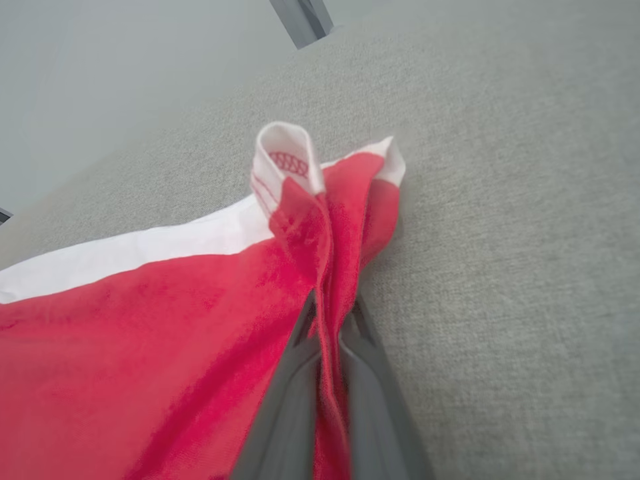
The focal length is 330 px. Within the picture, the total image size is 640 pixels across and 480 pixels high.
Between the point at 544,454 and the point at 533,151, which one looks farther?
the point at 533,151

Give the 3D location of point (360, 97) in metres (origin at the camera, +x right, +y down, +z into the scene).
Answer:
(0.021, -0.074, 0.177)

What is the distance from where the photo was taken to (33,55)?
0.58 meters

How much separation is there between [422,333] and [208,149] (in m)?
0.20

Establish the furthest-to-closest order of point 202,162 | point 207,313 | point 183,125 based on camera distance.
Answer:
point 183,125 > point 202,162 > point 207,313

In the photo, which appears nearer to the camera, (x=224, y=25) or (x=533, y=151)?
(x=533, y=151)

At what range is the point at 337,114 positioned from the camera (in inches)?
6.98

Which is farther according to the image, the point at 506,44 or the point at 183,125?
the point at 183,125

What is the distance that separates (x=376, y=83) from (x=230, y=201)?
0.325ft

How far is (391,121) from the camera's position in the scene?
0.499ft

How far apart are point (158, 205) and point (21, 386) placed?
121 mm

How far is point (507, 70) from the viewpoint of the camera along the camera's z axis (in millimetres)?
137

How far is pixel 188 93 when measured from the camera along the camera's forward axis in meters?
0.64

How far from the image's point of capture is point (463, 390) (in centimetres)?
8.1

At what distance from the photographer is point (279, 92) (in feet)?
0.77

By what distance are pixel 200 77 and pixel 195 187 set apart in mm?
492

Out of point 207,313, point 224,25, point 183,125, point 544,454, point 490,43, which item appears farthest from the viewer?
point 224,25

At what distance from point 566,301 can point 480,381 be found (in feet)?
0.10

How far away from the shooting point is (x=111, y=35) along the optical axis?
557 mm

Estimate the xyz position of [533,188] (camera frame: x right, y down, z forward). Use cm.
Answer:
(6.7, -1.6, 10.2)

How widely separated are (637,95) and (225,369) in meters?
0.16

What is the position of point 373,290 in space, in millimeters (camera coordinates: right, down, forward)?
(18, 17, 108)

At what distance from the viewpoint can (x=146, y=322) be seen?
0.14 metres
